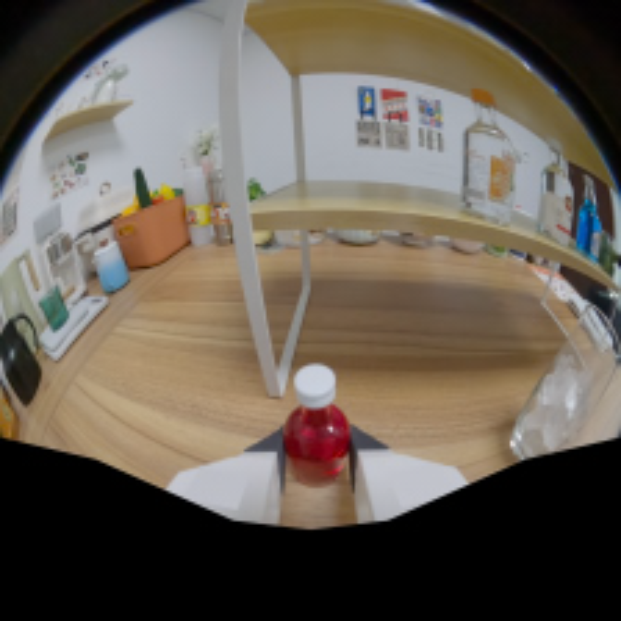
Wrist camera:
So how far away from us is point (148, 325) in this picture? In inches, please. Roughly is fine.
12 inches.
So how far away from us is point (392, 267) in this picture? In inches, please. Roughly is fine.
17 inches.
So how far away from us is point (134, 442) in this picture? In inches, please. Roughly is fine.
6 inches.
